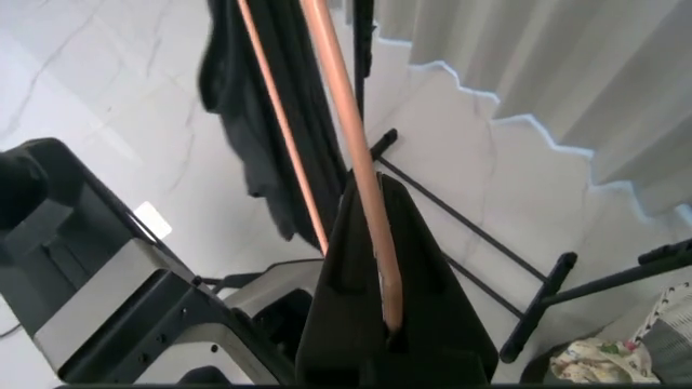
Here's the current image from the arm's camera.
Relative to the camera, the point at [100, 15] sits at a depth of 64.5 inches.
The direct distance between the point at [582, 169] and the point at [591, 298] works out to 18.1 inches.
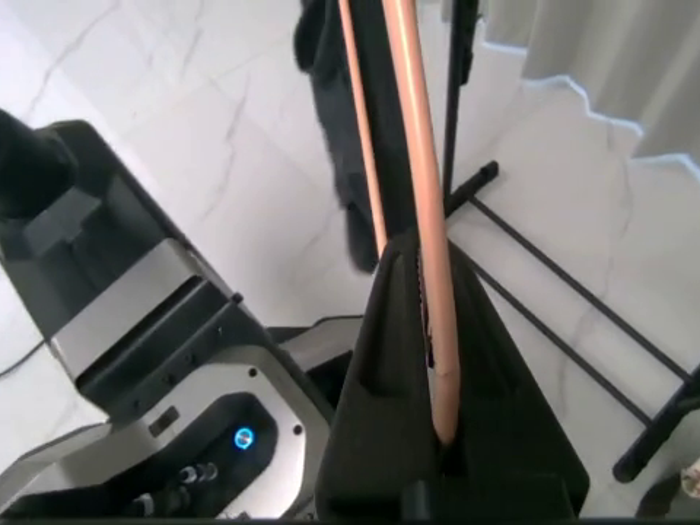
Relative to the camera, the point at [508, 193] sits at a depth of 50.6 inches.
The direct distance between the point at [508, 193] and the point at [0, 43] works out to 74.3 inches.
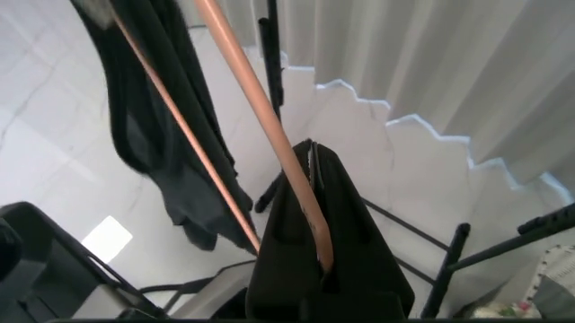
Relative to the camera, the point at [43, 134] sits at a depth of 56.4 inches.
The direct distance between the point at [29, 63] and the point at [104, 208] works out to 46.5 inches.
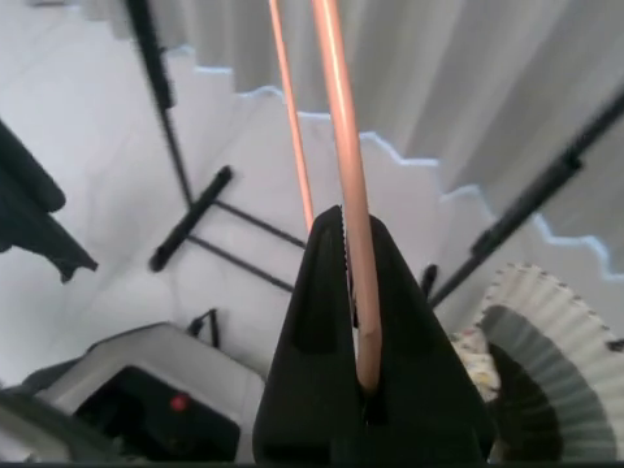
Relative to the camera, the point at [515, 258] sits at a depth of 52.7 inches.
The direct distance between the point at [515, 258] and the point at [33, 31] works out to 76.5 inches.
